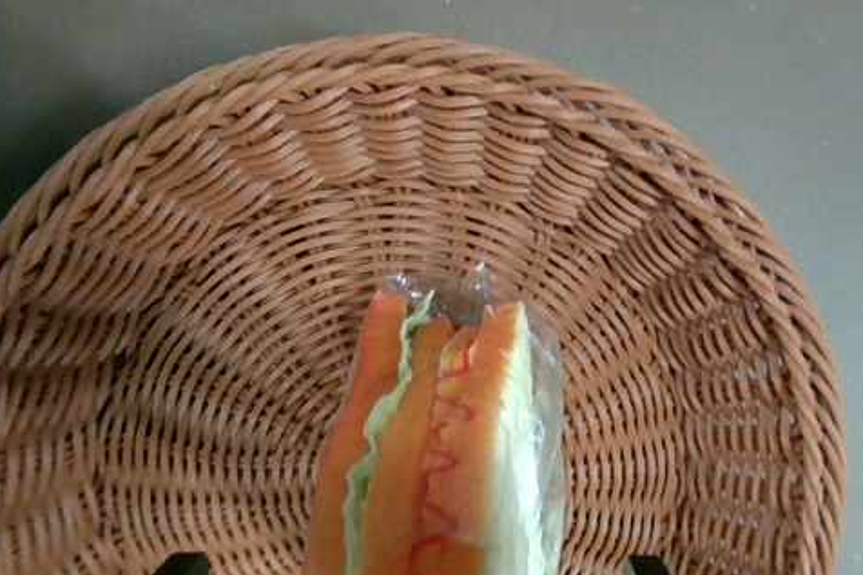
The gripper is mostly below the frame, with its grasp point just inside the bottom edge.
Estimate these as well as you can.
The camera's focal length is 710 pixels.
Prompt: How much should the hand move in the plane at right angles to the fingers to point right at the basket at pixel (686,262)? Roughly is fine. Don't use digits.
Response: Eight centimetres right; seven centimetres up

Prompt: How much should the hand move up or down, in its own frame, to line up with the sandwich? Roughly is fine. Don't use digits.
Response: Two centimetres up

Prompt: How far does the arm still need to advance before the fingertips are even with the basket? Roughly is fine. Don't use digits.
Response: Eight centimetres

